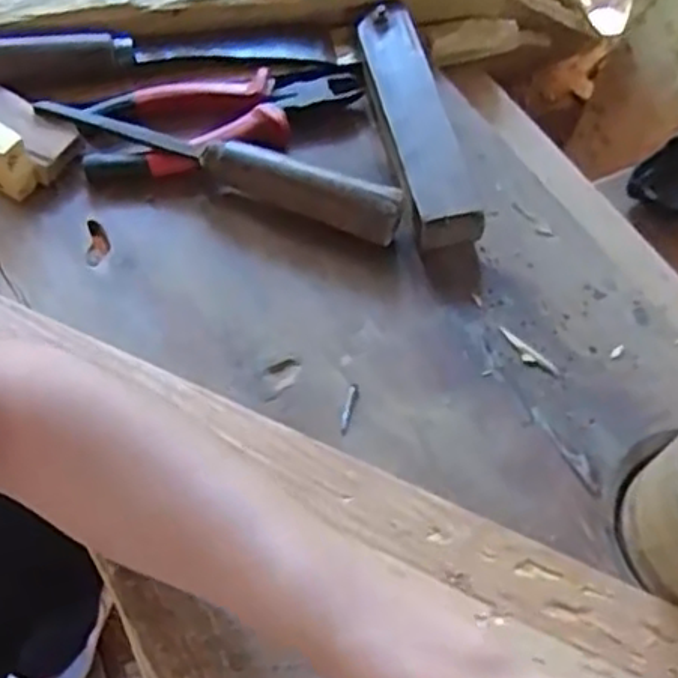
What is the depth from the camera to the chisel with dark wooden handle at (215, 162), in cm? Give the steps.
Opposite edges: (35, 106), (402, 223)
Physical span across the line of sight ≈ 23.8 cm
Span in pixels = √((402 - 35)² + (223 - 106)²) = 385 px
Focal length ≈ 860 px
Distance from the camera = focal length · physical span / span in pixels = 860 · 23.8 / 385 = 53.2 cm
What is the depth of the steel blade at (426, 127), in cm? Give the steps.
Opposite edges: (379, 5), (458, 246)
Physical span across the line of sight ≈ 16.3 cm
Span in pixels = √((458 - 379)² + (246 - 5)²) = 254 px
Distance from the camera = focal length · physical span / span in pixels = 860 · 16.3 / 254 = 55.2 cm
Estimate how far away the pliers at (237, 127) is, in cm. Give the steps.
Opposite edges: (94, 108), (362, 83)
Physical span across the line of sight ≈ 17.7 cm
Span in pixels = √((362 - 94)² + (108 - 83)²) = 269 px
Distance from the camera = focal length · physical span / span in pixels = 860 · 17.7 / 269 = 56.6 cm
